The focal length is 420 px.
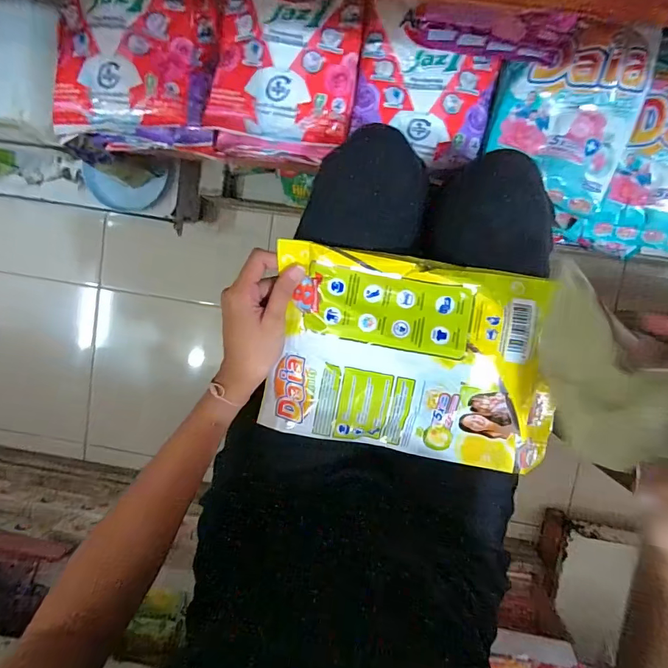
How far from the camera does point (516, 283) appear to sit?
345 millimetres

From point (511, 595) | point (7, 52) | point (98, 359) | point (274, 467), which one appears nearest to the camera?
point (274, 467)

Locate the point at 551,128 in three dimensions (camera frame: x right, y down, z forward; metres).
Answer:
(0.243, -0.229, 0.469)

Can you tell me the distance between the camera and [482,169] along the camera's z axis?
40.0 cm

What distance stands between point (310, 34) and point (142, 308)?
874mm

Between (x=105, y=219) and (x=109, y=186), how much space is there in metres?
0.179

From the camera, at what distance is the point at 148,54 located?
1.501 ft

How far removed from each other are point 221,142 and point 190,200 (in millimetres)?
526

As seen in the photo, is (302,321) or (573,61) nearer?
(302,321)

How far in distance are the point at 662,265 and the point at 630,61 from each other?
67.3cm

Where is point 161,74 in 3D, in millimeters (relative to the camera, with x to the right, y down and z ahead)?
(-187, -281, 461)

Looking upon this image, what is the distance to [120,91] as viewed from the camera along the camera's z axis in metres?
0.462

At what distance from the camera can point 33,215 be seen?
1.368 metres

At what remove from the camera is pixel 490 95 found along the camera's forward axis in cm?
48.8

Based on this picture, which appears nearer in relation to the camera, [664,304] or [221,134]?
[221,134]

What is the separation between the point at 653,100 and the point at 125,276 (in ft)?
3.681

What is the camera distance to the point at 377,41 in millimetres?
475

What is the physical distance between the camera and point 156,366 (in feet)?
3.772

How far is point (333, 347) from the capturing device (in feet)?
1.213

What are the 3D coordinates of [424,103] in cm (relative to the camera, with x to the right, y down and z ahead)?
(10.2, -25.7, 47.2)

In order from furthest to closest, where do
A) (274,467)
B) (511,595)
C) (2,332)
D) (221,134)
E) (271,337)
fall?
(2,332) > (511,595) > (221,134) > (274,467) > (271,337)

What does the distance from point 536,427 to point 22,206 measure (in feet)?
5.146
